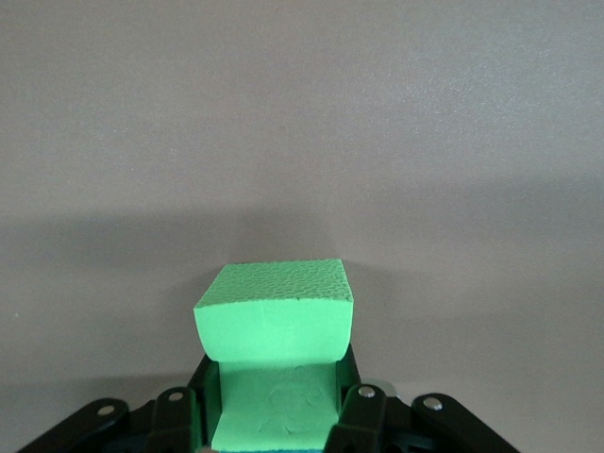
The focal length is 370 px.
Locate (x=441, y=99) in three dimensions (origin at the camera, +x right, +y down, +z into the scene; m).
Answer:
(0.066, -0.062, 0.175)

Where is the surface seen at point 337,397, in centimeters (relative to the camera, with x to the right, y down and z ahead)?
(1.2, 6.3, 13.4)

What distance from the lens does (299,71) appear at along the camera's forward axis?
17.4 centimetres

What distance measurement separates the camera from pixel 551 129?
0.177 m

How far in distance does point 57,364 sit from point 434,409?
20.2 cm

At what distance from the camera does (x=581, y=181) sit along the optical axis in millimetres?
180

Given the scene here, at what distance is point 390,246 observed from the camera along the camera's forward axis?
0.616 ft

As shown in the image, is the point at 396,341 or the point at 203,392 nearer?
the point at 203,392

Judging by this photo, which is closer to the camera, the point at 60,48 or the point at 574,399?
the point at 60,48

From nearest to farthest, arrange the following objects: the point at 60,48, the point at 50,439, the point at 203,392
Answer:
the point at 50,439 → the point at 203,392 → the point at 60,48

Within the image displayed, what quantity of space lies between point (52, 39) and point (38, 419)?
205 millimetres

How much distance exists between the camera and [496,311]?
7.58 inches

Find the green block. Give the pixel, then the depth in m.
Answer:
(273,320), 0.127 m

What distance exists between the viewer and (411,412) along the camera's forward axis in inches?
4.31

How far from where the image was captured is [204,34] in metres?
0.171

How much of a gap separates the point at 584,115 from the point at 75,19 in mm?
248

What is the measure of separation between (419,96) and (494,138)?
0.140 ft

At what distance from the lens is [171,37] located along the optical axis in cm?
17.1
